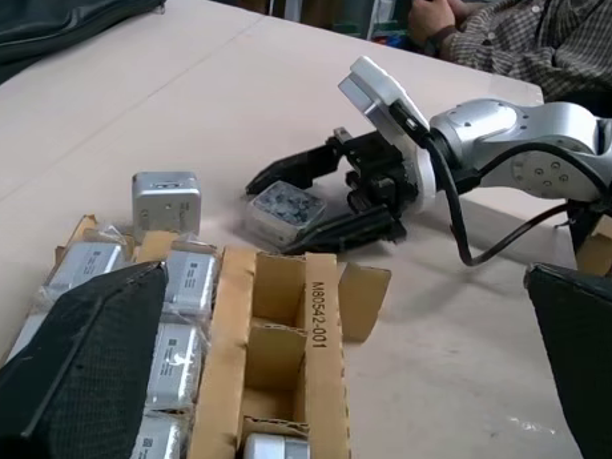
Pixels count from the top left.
Query: camera distance: the seated person at (590, 1) less than pixel (403, 425)?
Options: Yes | No
Result: No
Query: How far is pixel (532, 95) from where the picture was taken?
Options: 34.0 cm | 49.4 cm | 104.3 cm | 71.8 cm
Result: 71.8 cm
Query: Please determine whether pixel (197, 224) is closer to the camera than pixel (539, 256).
Options: Yes | No
Result: Yes
Query: Camera-to-pixel (15, 265) range?
Options: 28.7 cm | 17.9 cm
Result: 28.7 cm
Query: How far into the scene is pixel (298, 278), counting from the camera?
Options: 13.0 cm | 55.7 cm | 115.3 cm | 26.9 cm
Result: 26.9 cm
Query: In this picture, how far from the camera is pixel (182, 382)?
Options: 9.1 cm | 19.8 cm | 1.9 cm | 4.2 cm
Result: 19.8 cm
Query: In the actual world, the seated person at (590, 1) is how far from pixel (15, 265)?
Options: 94.7 cm | 59.8 cm
Result: 94.7 cm
